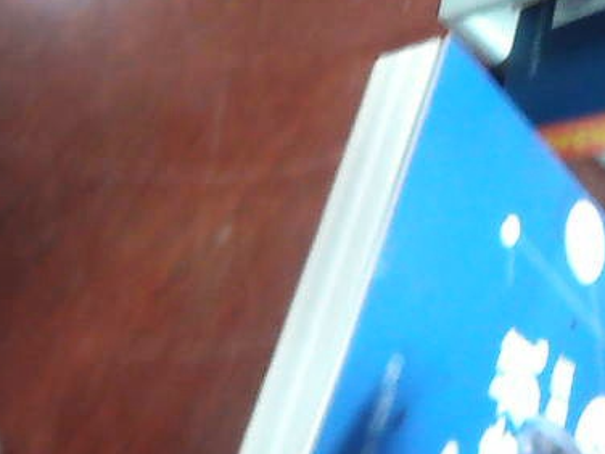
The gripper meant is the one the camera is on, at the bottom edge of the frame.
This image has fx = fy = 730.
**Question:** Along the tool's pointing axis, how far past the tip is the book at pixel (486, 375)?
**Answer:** Roughly 55 millimeters

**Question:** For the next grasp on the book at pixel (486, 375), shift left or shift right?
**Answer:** Right

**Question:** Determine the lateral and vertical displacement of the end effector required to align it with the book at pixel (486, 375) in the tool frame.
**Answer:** 45 millimeters right, 42 millimeters down

